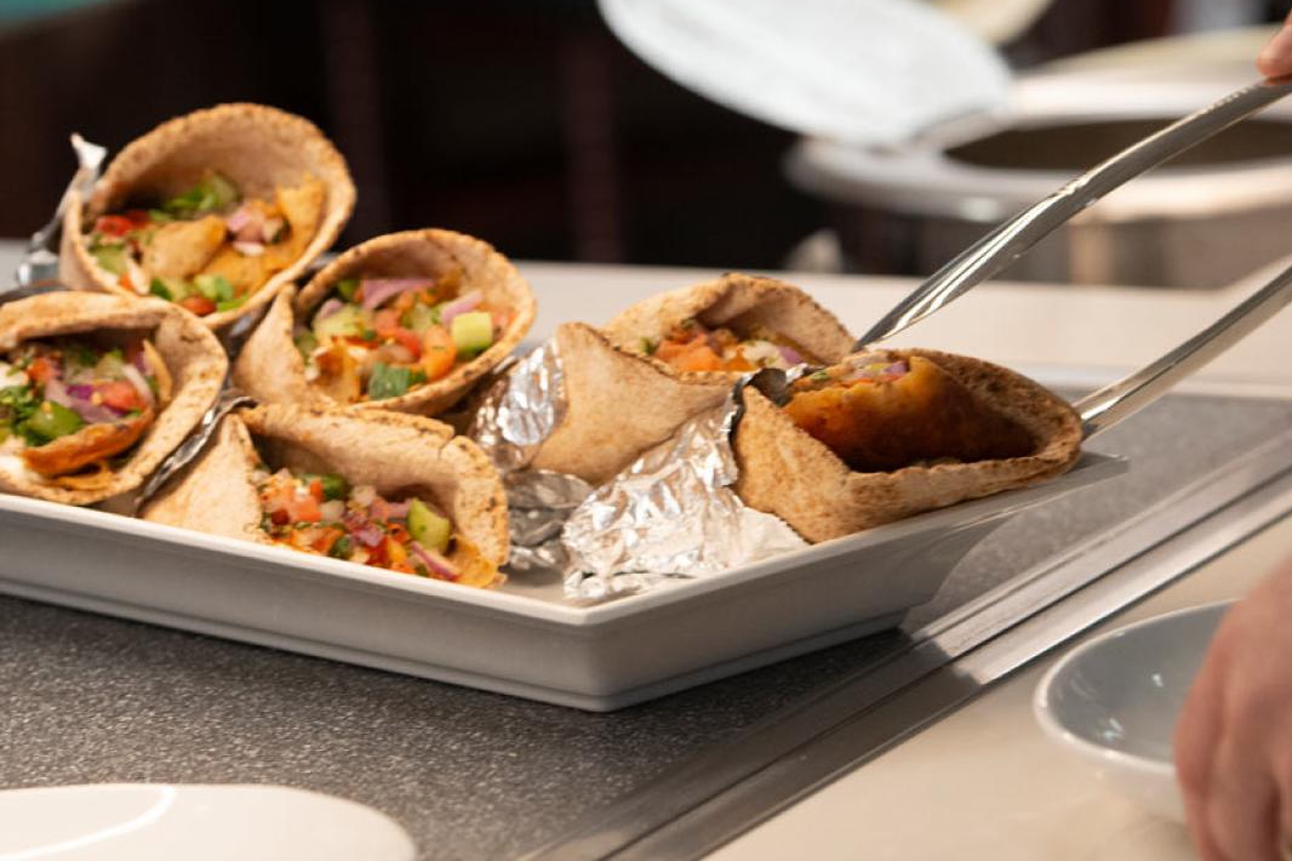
Guess how far the silver utensil handle seen at <1270, 292> is from the lens. -> 109.1 centimetres
Guess how far the golden fried food is from the lens. -> 103.0 centimetres
Guess how far the pita pocket sandwich seen at <348, 490> is from the lens. -> 112.4 centimetres
Guess how far the spot at <779, 507> is from the lens. -> 104.0 centimetres
